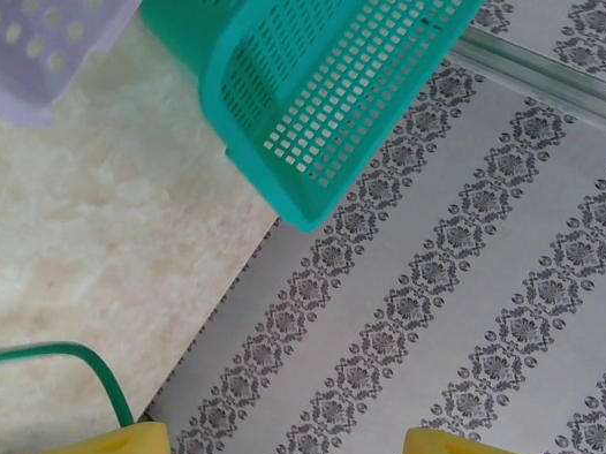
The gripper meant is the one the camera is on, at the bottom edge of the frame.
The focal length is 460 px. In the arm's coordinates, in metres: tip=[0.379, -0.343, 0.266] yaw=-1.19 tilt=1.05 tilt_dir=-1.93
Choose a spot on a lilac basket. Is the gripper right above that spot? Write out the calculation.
Lilac basket: at (7, 54)
Where the gripper would land: left of the picture
Error right in the picture ≈ 0.054 m
Error up in the picture ≈ -0.028 m
Picture right, in the arm's axes = (cos(yaw), sin(yaw)) = (cos(-1.19), sin(-1.19)) = (0.372, -0.928)
Picture up, in the arm's axes = (-sin(yaw), cos(yaw)) = (0.928, 0.372)
Move = error right × picture right + error up × picture up = 0.054 × (0.372, -0.928) + (-0.028) × (0.928, 0.372) = (-0.006, -0.061) m
Goal = tip + move = (0.379, -0.343) + (-0.006, -0.061) = (0.373, -0.404) m
Length of the move = √((-0.006)² + (-0.061)²) = 0.061 m
Lined up (within 0.02 m)? 0.061 ≥ 0.02, so no
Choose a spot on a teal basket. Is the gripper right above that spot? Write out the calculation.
Teal basket: at (307, 81)
Where the gripper would land: left of the picture
Error right in the picture ≈ 0.309 m
Error up in the picture ≈ -0.208 m
Picture right, in the arm's axes = (cos(yaw), sin(yaw)) = (cos(-1.19), sin(-1.19)) = (0.372, -0.928)
Picture up, in the arm's axes = (-sin(yaw), cos(yaw)) = (0.928, 0.372)
Move = error right × picture right + error up × picture up = 0.309 × (0.372, -0.928) + (-0.208) × (0.928, 0.372) = (-0.078, -0.364) m
Goal = tip + move = (0.379, -0.343) + (-0.078, -0.364) = (0.301, -0.707) m
Length of the move = √((-0.078)² + (-0.364)²) = 0.372 m
Lined up (within 0.02 m)? 0.372 ≥ 0.02, so no
